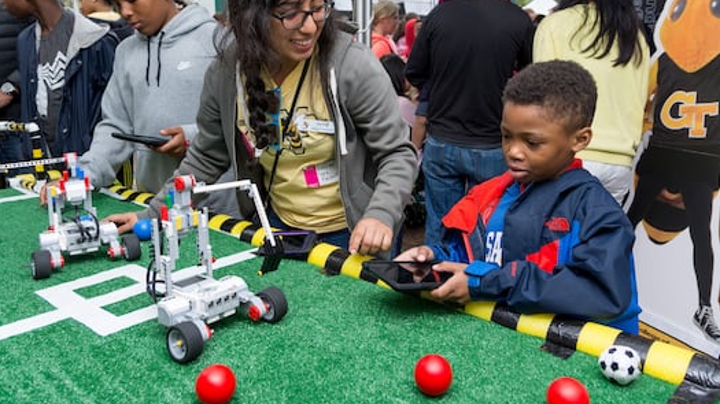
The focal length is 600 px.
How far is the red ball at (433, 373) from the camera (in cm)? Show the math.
Opposite edges: (433, 353), (433, 397)
Actual size ~ 7.6 cm
Size in the image = 397 - 353 = 44 px
Depth = focal length * actual size / size in the image = 600 * 7.6 / 44 = 103.6 cm
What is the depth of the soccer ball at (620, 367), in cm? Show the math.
Opposite edges: (598, 365), (642, 365)
Actual size ~ 8.0 cm
Size in the image = 642 - 598 = 44 px
Depth = focal length * actual size / size in the image = 600 * 8.0 / 44 = 109.1 cm
